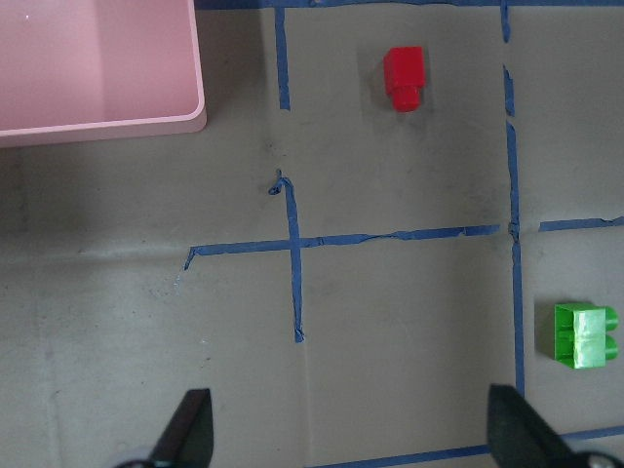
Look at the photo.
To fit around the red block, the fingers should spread 41 mm.
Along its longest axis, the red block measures 60 mm.
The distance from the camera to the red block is 432 mm.
